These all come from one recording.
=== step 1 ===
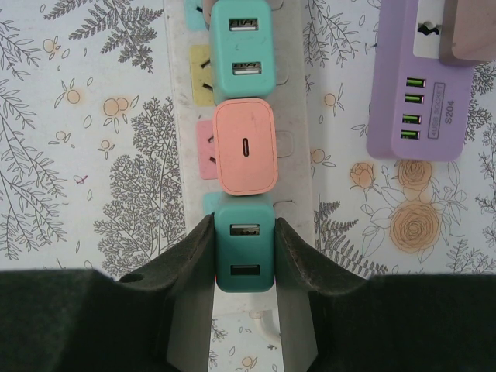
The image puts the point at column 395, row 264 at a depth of 8.9 in.
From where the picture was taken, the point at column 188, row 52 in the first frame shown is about 6.7 in away.
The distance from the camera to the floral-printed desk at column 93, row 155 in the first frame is 7.9 in.
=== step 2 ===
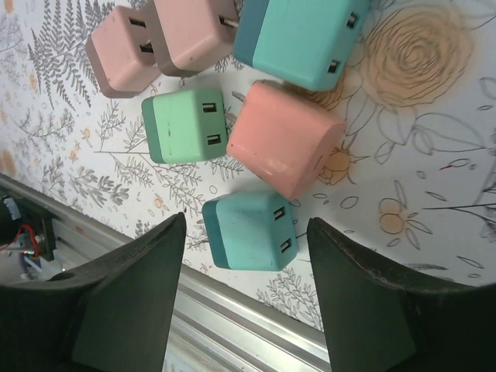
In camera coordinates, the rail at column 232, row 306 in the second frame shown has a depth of 8.6 in.
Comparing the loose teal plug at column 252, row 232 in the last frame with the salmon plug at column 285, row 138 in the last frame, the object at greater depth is the loose teal plug.
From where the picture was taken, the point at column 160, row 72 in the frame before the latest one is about 7.8 in away.
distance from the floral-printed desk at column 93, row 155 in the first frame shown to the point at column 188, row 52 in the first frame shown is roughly 3.7 in
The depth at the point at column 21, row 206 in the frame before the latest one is 7.9 in.
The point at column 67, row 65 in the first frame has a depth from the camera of 7.6 in.
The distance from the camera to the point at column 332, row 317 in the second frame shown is 4.2 in.
